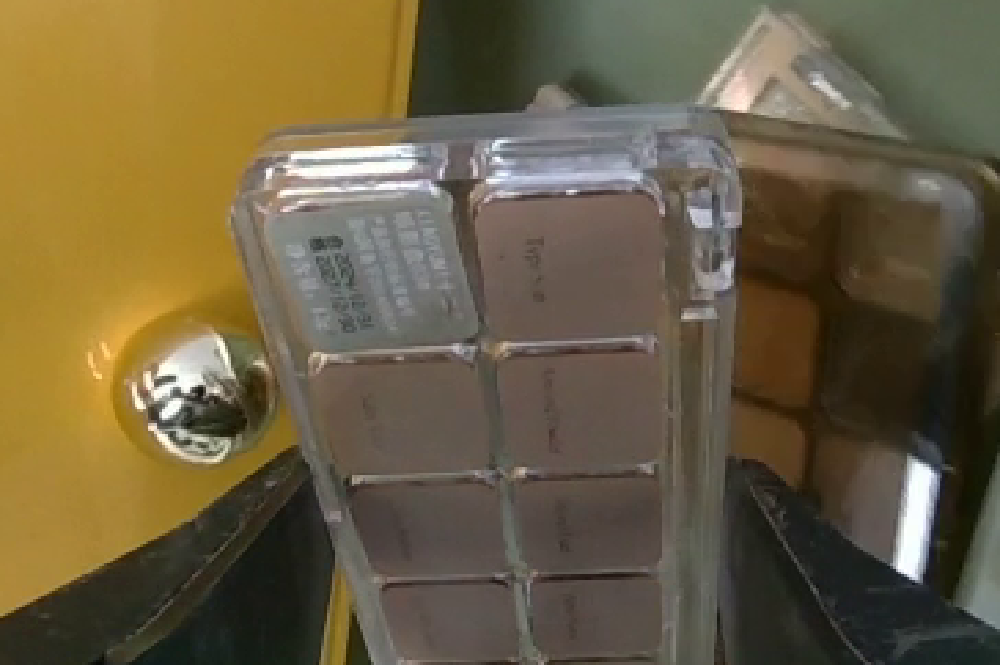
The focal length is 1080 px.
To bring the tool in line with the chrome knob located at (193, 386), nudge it left.
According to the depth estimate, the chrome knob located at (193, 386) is one hundred forty-nine millimetres from the camera.
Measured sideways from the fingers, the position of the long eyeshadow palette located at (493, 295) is two millimetres to the left.
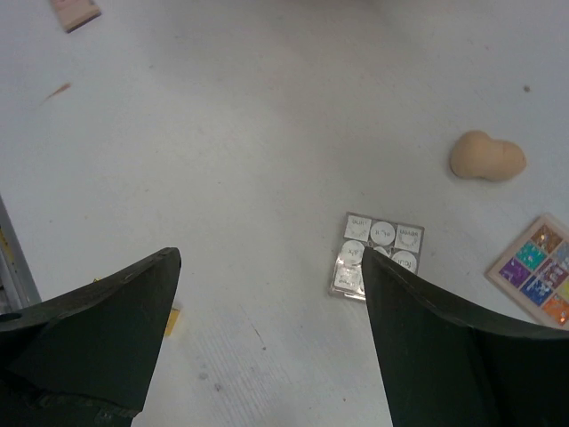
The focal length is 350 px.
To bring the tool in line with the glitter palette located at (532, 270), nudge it right.
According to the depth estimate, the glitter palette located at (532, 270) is two hundred fifty-seven millimetres from the camera.
